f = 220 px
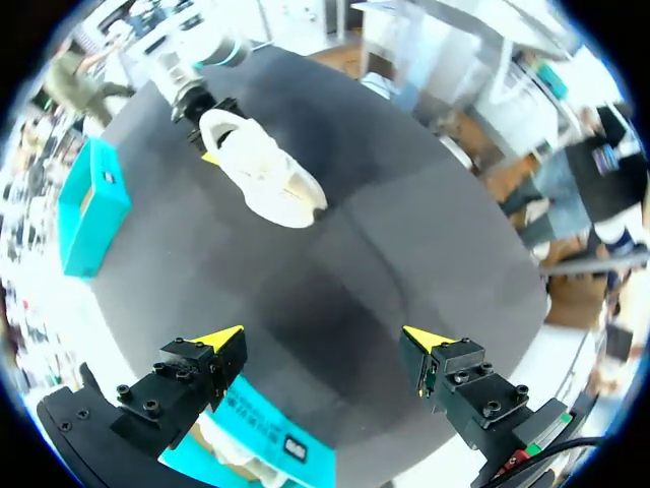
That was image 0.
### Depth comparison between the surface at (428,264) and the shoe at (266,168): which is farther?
That would be the surface at (428,264).

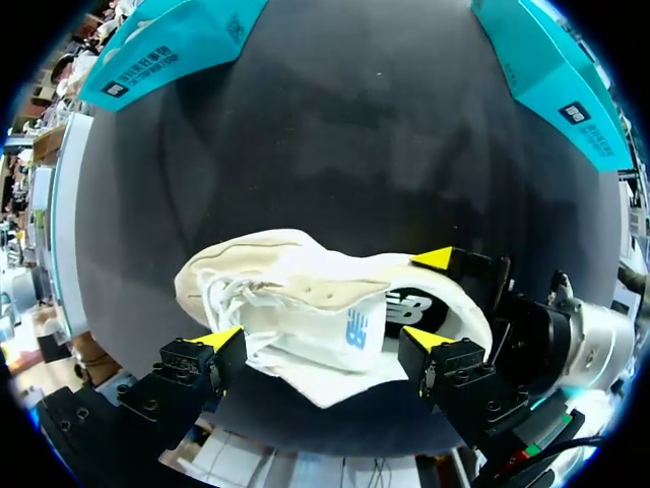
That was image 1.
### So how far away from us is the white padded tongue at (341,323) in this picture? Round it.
Around 0.13 meters.

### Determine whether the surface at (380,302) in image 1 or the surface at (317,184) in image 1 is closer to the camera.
The closer one is the surface at (380,302) in image 1.

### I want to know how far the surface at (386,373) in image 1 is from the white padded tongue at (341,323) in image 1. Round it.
Roughly 0.06 meters.

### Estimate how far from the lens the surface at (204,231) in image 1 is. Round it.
0.23 meters, roughly.

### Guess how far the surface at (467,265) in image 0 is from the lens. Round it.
Maybe 0.36 meters.

